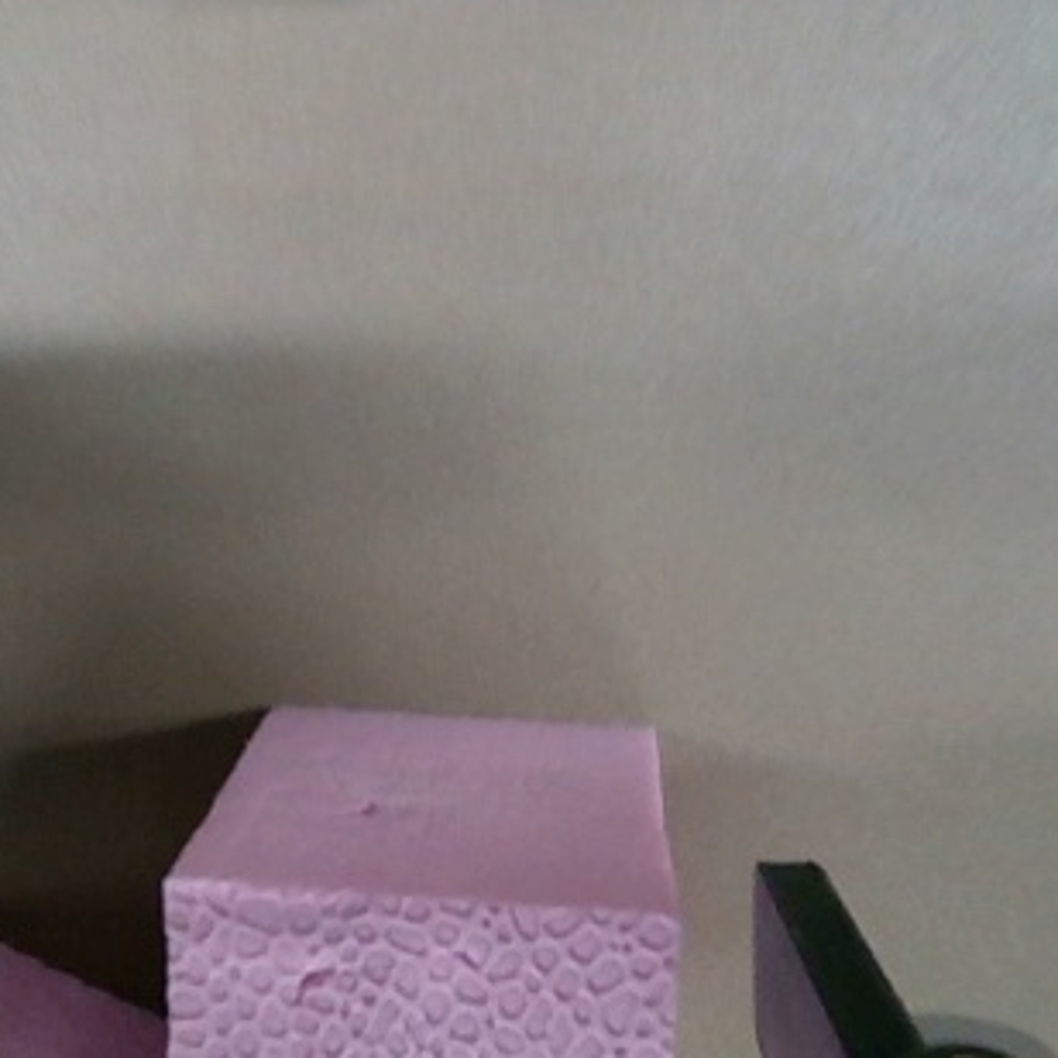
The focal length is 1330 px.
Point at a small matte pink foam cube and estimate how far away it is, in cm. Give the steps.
Position in the image: (424, 908)
Endpoints: (169, 966), (674, 979)
Apparent size = sqrt((674 - 169)^2 + (979 - 966)^2) = 505 px
Actual size: about 5.5 cm
Depth = focal length * actual size / apparent size = 1330 * 5.5 / 505 = 14.5 cm
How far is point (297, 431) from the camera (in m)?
0.20
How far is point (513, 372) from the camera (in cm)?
19.9
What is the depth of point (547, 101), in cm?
19.6
